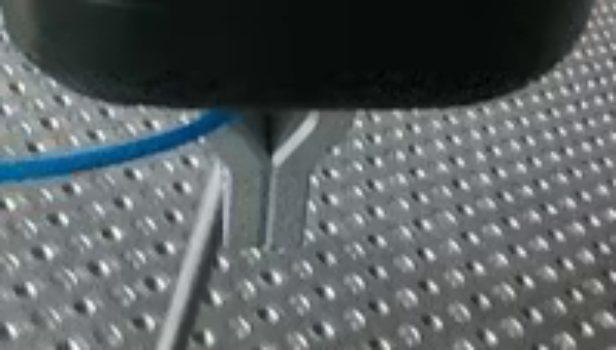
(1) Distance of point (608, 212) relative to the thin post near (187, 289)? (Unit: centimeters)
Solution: 26 centimeters
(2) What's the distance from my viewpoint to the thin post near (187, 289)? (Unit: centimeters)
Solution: 25 centimeters
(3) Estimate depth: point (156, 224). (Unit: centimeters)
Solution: 34 centimeters
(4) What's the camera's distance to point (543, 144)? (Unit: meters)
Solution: 0.49 meters
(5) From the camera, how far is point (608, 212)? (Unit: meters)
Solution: 0.45 meters
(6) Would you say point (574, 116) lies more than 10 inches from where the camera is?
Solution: yes
